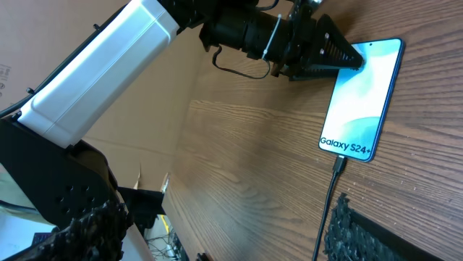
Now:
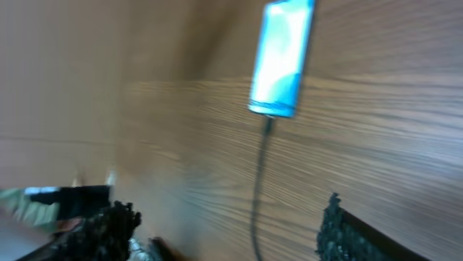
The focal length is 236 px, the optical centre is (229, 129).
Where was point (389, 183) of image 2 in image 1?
out of view
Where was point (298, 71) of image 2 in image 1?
[379, 116]
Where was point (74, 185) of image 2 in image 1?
[135, 187]
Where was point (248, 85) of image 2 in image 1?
[319, 121]
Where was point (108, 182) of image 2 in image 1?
[163, 189]
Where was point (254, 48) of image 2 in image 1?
[329, 86]
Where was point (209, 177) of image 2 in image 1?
[268, 206]
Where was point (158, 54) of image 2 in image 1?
[226, 78]
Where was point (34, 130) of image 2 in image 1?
[111, 134]
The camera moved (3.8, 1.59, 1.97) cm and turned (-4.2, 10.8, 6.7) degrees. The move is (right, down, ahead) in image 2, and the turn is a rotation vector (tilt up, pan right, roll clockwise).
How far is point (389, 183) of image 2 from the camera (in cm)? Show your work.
Match in image 1: out of view, so can't triangulate
Depth by eye ≈ 21.5 cm
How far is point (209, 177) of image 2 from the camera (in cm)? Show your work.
Match in image 1: (268, 206)
Lens distortion: small
Without the rotation = (268, 206) rotated by (4.2, -10.8, -6.7) degrees = (230, 184)
Parallax in x = 230 − 209 = 21 px
Pixels from centre = 230 − 229 = 1 px
Depth = (focal length × move right − pixels from centre × move ahead) / parallax = (236 × 3.8 − 1 × 1.97) / 21 = (896.8 − 1.97) / 21 = 894.83 / 21 = 42.6 cm
